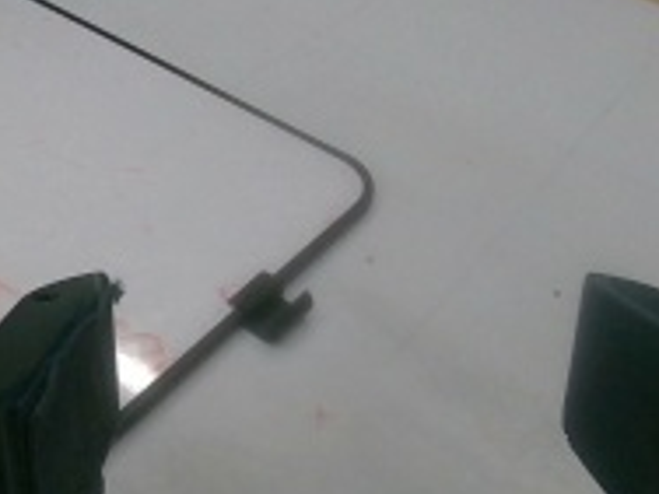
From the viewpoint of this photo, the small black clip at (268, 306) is 0.22 m away.
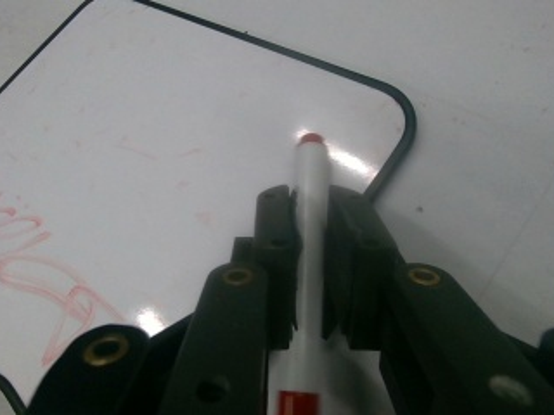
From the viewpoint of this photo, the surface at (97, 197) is 0.15 m away.
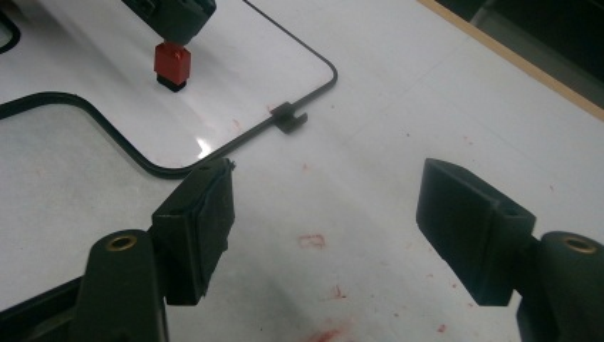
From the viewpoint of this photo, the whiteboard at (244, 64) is 0.22 m away.
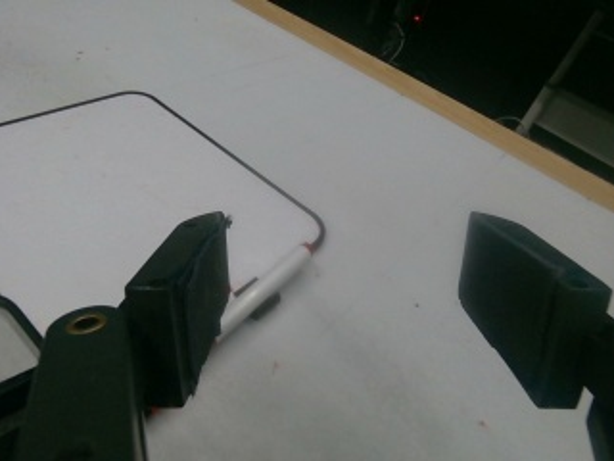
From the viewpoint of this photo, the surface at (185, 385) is 0.07 m away.
